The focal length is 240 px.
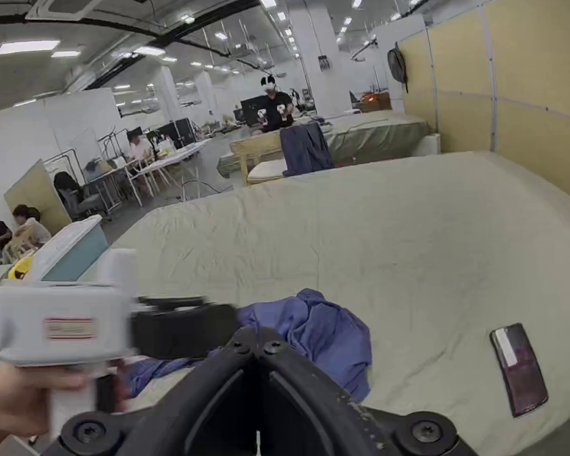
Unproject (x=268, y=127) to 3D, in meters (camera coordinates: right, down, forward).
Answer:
(-0.215, -1.375, 3.160)

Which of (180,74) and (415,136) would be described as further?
(180,74)

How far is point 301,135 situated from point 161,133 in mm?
6285

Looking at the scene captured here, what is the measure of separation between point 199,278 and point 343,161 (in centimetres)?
182.2

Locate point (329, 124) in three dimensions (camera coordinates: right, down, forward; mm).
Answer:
(440, -978, 2164)

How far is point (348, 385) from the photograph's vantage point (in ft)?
1.021

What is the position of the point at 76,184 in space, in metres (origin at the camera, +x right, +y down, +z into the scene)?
(-3.420, -0.713, 2.988)

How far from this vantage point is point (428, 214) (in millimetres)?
649

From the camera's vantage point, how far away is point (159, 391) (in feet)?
1.137

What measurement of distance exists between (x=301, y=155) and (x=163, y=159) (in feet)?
3.871

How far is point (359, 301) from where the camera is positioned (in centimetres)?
46.3

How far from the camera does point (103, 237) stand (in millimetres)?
988

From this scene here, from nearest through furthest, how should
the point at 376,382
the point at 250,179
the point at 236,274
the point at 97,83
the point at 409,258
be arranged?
1. the point at 376,382
2. the point at 409,258
3. the point at 236,274
4. the point at 250,179
5. the point at 97,83

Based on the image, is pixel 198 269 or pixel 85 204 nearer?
pixel 198 269

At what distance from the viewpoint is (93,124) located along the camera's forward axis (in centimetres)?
454.3

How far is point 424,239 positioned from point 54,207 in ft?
12.931

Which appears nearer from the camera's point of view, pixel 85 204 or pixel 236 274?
pixel 236 274

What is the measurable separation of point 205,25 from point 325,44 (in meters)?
3.244

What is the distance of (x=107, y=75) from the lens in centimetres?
522.5

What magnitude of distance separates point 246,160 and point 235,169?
2.515 ft

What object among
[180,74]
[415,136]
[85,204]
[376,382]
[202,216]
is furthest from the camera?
[180,74]

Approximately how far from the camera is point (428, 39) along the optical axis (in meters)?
1.657

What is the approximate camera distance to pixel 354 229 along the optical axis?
0.680 m
